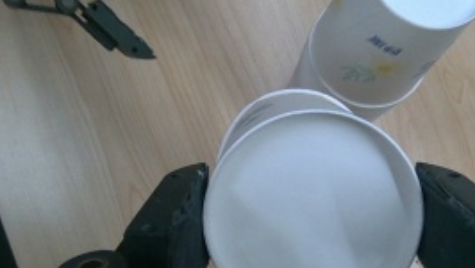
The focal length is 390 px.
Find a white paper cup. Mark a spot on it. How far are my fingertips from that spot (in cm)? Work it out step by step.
Where the fingertips would meet: at (306, 192), depth ~ 11.2 cm
White paper cup: at (311, 208), depth ~ 8.9 cm
Forward = object depth - fingertip depth = 8.9 - 11.2 = -2.3 cm
Right of the fingertips ~ -0.1 cm
Down from the fingertips ~ 0.2 cm
Straight-line distance = sqrt(forward**2 + right**2 + down**2) = sqrt((-2.3)**2 + (-0.1)**2 + 0.2**2) = 2.3 cm
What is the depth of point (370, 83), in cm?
20.1
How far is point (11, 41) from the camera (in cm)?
31.5
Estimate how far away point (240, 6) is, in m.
0.33
